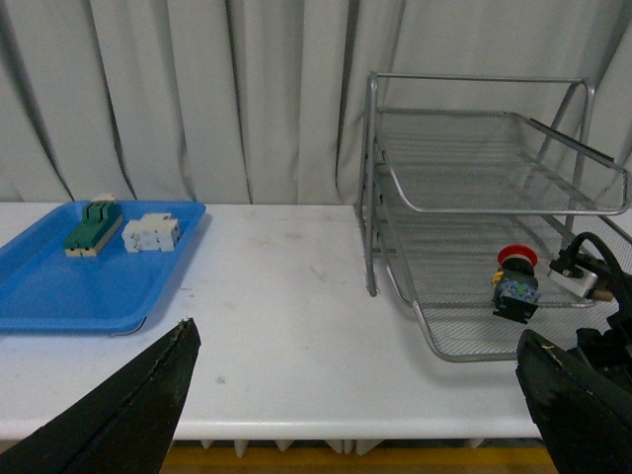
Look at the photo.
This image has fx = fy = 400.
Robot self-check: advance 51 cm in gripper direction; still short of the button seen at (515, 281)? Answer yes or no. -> no
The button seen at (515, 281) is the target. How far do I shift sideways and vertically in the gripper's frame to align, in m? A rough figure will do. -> right 0.19 m and down 0.15 m
